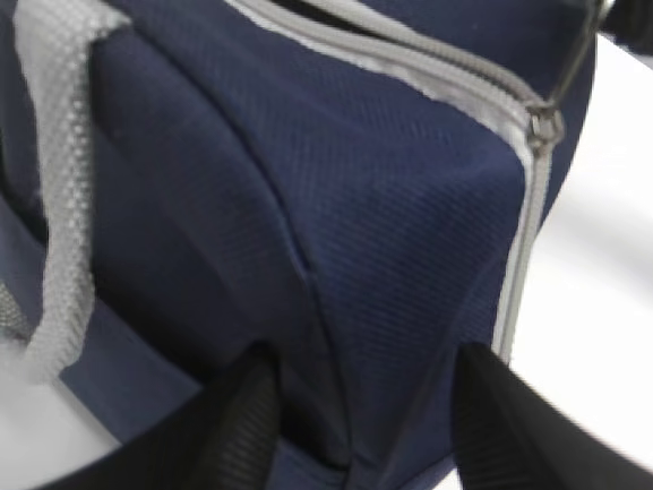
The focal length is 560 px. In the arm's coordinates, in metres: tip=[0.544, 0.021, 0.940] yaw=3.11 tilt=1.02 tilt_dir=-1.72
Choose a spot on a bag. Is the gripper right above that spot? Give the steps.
Bag: pixel (341, 226)
Spot straight below the gripper: (374, 417)
Gap right in the picture ≈ -0.015 m
Gap up in the picture ≈ 0.015 m
Picture right, in the arm's axes = (cos(yaw), sin(yaw)) = (cos(3.11), sin(3.11)) = (-1.000, 0.032)
Picture up, in the arm's axes = (-sin(yaw), cos(yaw)) = (-0.032, -1.000)
Move = gap right · picture right + gap up · picture up = -0.015 · (-1.000, 0.032) + 0.015 · (-0.032, -1.000) = (0.015, -0.015) m
Target = tip + move = (0.544, 0.021) + (0.015, -0.015) = (0.559, 0.006) m
Distance to move = √(0.015² + (-0.015)²) = 0.021 m
Lined up (within 0.02 m)? 0.021 ≥ 0.02, so no
